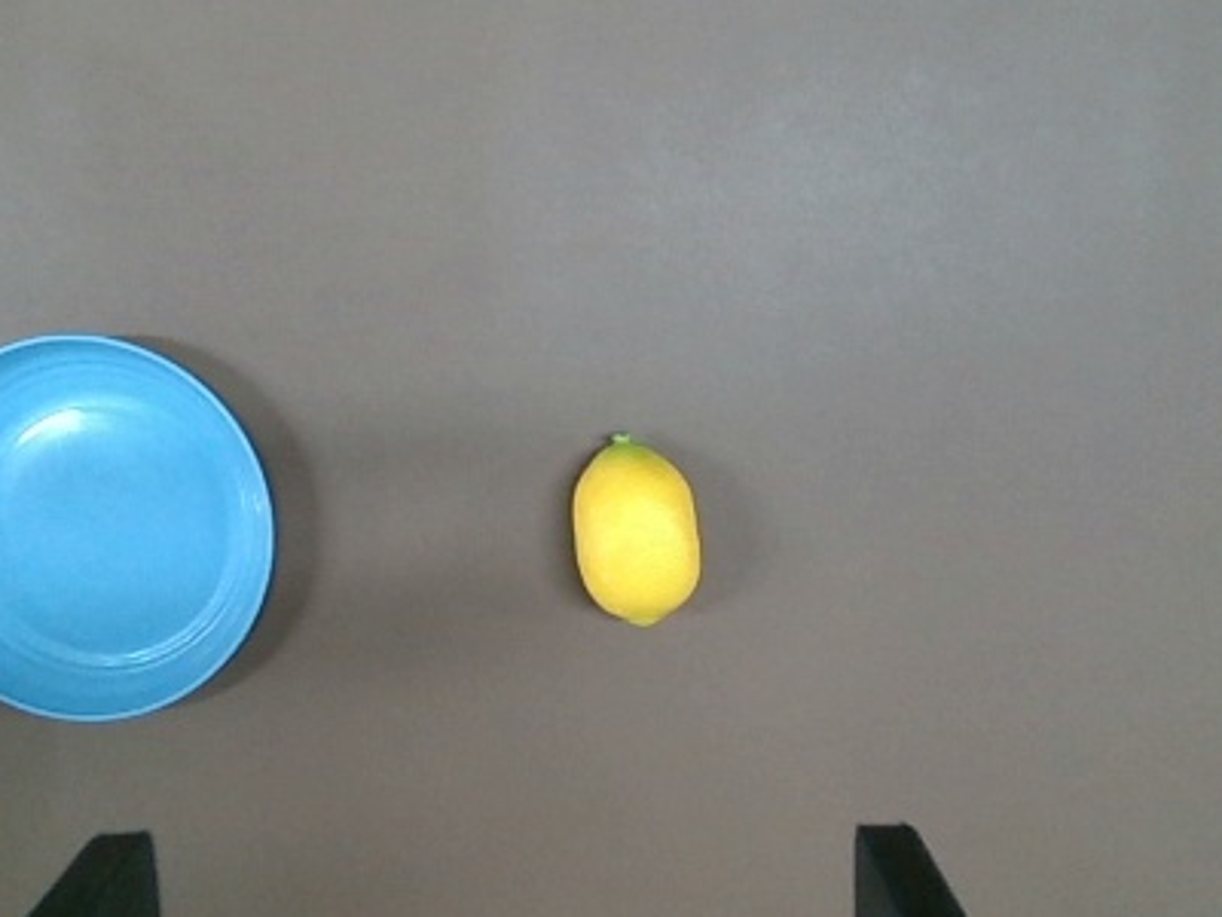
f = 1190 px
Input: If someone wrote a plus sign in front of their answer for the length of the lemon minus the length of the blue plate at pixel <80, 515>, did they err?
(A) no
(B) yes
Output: (B) yes
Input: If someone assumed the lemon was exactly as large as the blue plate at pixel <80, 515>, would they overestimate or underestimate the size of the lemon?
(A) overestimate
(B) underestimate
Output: (A) overestimate
